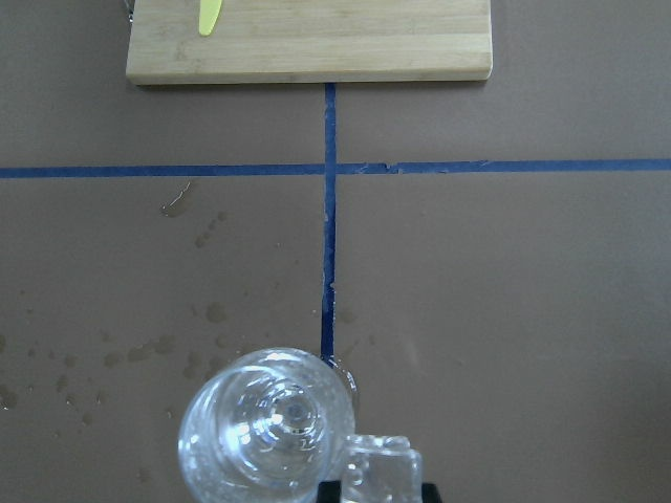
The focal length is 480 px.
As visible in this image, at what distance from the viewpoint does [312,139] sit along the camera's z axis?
1.425ft

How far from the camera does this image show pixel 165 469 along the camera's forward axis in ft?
1.27

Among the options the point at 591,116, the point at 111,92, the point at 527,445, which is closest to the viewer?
the point at 527,445

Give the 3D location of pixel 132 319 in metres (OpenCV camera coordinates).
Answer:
(-0.174, 0.059, 0.413)

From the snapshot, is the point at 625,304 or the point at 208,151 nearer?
the point at 625,304

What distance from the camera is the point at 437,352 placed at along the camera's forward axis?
39.0 centimetres

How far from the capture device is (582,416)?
0.37 m

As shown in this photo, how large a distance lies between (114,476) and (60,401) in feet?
0.25

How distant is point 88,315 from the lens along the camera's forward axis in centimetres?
41.6

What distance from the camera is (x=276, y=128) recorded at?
0.44 metres

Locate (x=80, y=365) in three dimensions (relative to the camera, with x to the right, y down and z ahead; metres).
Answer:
(-0.216, 0.097, 0.408)

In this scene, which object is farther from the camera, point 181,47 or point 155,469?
point 181,47

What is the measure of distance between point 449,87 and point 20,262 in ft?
1.36

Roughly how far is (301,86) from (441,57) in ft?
0.42

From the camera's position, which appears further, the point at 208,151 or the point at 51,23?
the point at 51,23

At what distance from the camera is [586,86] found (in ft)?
1.40

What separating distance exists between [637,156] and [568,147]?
0.188 ft

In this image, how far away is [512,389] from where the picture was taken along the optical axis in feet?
1.25

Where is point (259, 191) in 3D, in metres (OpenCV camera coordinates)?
(-0.068, -0.052, 0.428)

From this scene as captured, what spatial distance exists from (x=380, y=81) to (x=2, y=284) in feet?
1.25

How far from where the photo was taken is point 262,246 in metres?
0.42

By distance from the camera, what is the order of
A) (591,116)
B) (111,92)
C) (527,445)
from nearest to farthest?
(527,445) → (591,116) → (111,92)

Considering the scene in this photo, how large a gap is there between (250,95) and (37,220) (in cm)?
22.3
